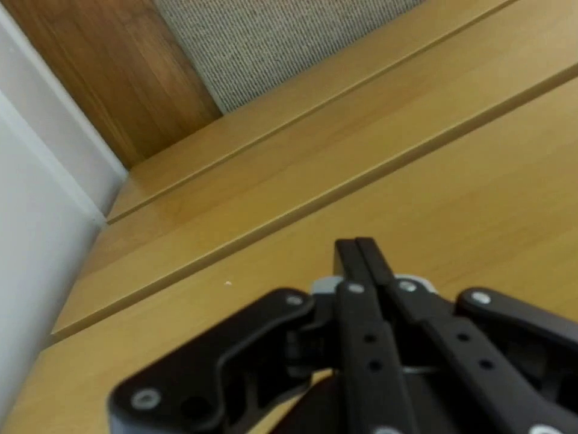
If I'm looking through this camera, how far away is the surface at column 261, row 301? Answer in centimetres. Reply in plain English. Around 11.7 centimeters.
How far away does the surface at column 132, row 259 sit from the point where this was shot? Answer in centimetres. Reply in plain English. It's 53.7 centimeters away.
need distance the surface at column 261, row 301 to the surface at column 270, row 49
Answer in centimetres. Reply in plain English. I'd say 78.2 centimeters.
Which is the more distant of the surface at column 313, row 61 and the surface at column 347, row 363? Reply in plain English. The more distant is the surface at column 313, row 61.
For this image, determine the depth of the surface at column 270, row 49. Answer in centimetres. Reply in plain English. 82.3 centimeters, roughly.
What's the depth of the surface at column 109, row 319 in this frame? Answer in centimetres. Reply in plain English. Roughly 45.2 centimeters from the viewpoint.
